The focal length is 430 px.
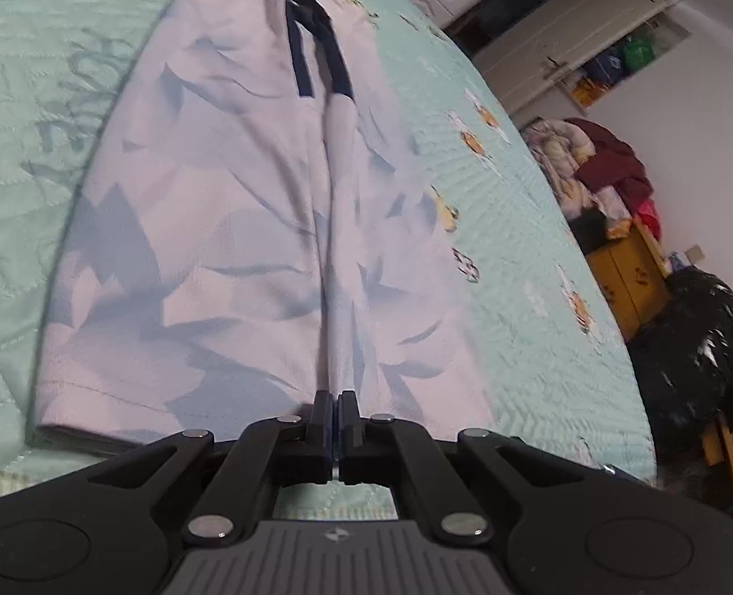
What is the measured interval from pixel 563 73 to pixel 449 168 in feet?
8.408

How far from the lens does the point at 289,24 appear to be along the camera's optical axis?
1.056 ft

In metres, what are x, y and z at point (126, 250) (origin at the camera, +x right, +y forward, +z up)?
(-0.080, 0.128, 0.016)

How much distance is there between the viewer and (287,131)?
233 millimetres

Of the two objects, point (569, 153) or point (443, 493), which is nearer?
point (443, 493)

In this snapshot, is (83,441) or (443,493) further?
(83,441)

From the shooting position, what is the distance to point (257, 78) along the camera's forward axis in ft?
0.811

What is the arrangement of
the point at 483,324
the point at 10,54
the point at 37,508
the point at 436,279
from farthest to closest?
the point at 483,324
the point at 436,279
the point at 10,54
the point at 37,508

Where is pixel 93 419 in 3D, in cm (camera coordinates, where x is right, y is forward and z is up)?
(-7.1, 9.3, -3.2)

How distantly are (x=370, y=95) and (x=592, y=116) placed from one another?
2599 mm

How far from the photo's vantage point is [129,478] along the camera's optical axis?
6.8 cm

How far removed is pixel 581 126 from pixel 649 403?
129.6cm

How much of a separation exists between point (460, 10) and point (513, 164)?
185.8 centimetres

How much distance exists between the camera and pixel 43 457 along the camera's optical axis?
0.269ft

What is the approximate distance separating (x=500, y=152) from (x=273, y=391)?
817 millimetres

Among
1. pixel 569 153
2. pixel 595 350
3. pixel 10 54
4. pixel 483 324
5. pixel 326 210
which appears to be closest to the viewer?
pixel 10 54

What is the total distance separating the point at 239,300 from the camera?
0.511 feet

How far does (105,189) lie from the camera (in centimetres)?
13.1

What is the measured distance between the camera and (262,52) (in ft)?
0.895

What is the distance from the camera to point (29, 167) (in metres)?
0.112

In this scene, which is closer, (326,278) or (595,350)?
(326,278)

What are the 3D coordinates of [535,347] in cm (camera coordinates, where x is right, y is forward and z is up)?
(16.4, 39.4, -4.8)

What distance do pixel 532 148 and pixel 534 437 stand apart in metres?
1.725
